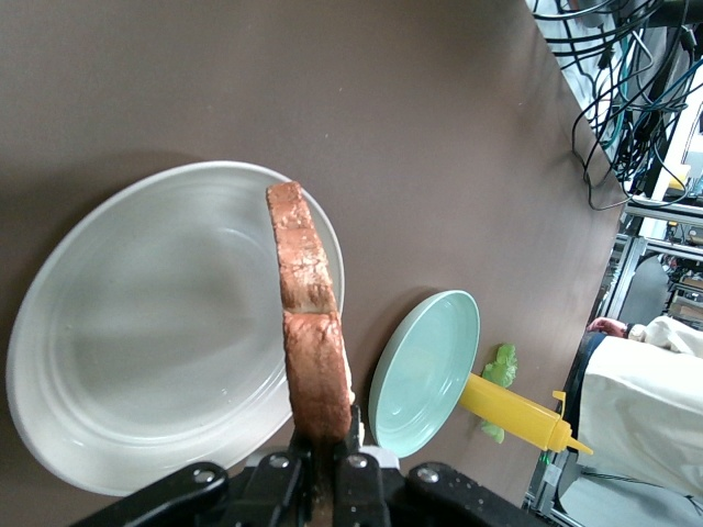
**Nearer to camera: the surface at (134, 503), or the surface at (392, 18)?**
surface at (134, 503)

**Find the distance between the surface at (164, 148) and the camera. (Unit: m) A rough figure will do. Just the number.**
0.22

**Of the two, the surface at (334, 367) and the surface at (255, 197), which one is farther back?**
surface at (255, 197)

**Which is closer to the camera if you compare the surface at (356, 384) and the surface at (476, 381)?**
surface at (356, 384)

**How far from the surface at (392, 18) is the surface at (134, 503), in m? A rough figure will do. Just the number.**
0.33

